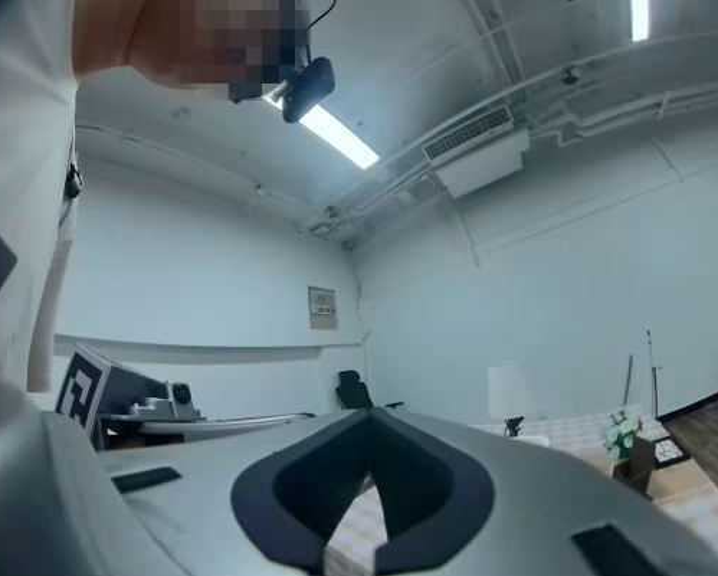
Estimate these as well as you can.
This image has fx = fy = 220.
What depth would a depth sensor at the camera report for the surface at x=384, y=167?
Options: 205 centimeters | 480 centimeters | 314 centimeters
205 centimeters
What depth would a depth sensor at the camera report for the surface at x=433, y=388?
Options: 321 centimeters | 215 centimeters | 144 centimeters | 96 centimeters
215 centimeters
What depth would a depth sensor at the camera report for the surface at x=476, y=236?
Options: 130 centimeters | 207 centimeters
207 centimeters
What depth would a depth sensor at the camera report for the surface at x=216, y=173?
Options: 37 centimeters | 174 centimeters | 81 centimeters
174 centimeters
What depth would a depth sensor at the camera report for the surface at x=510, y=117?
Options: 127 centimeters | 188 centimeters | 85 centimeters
127 centimeters
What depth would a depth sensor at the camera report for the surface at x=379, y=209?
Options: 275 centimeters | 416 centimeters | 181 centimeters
275 centimeters
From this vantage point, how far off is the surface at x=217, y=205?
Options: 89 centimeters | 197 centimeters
197 centimeters
